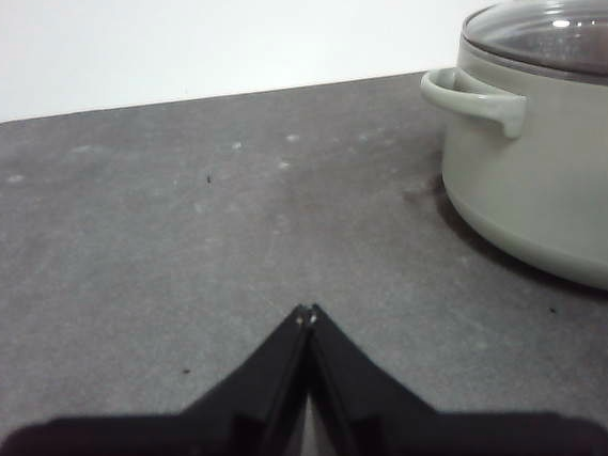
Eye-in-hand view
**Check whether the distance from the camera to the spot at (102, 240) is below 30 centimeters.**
No

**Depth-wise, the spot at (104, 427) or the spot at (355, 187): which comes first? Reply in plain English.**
The spot at (104, 427) is closer.

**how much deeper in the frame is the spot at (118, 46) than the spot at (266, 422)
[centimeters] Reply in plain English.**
That's about 58.1 centimeters.

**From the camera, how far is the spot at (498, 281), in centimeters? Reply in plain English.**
About 31.8 centimeters from the camera.

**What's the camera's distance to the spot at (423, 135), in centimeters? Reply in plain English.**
Its depth is about 52.4 centimeters.

